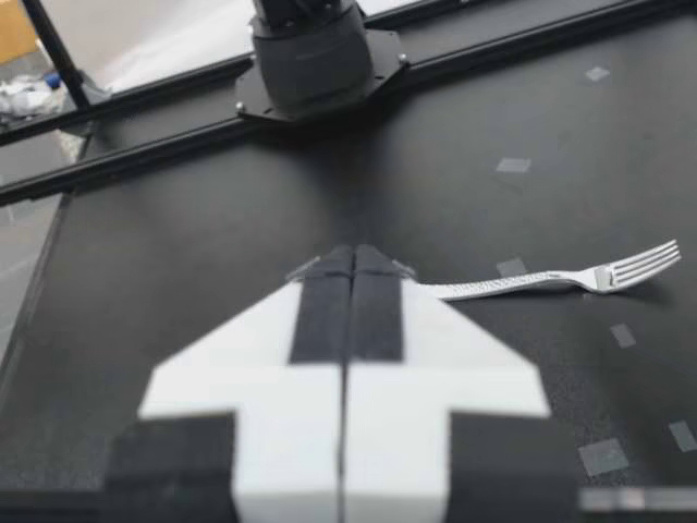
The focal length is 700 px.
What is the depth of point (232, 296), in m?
0.576
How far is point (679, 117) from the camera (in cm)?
60.6
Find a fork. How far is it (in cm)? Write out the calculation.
Position in the image: (545, 281)
Edge pixels: (451, 300), (679, 260)
Span in pixels = √((679 − 451)² + (300 − 260)²) = 231 px
Actual span ≈ 15.6 cm
Distance from the camera = focal length × actual span ÷ span in pixels = 700 × 15.6 ÷ 231 = 47.3 cm
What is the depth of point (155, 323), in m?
0.576
